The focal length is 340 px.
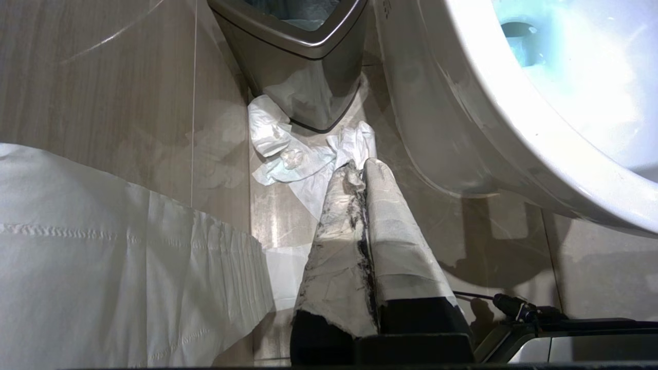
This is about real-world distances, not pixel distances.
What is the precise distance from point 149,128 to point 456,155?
438 millimetres

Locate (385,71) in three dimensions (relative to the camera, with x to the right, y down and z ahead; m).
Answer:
(0.126, -0.269, 0.749)

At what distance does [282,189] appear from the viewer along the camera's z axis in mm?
707

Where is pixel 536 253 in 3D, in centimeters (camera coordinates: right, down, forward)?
(41.5, 12.6, 66.6)

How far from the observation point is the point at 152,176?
33.3 cm

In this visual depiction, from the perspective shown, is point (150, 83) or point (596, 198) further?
point (150, 83)

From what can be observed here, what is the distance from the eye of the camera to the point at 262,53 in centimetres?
51.7

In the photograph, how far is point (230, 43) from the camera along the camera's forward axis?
1.776 feet

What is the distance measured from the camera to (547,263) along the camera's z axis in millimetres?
660

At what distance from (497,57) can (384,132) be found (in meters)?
0.43

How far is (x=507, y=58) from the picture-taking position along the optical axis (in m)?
0.31

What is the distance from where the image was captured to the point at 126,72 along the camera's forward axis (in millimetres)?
299

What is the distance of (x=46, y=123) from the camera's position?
212mm

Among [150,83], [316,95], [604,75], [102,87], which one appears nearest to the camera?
[102,87]

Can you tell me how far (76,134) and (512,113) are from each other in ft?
1.15

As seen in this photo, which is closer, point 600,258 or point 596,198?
point 596,198

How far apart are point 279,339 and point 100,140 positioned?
0.50 meters
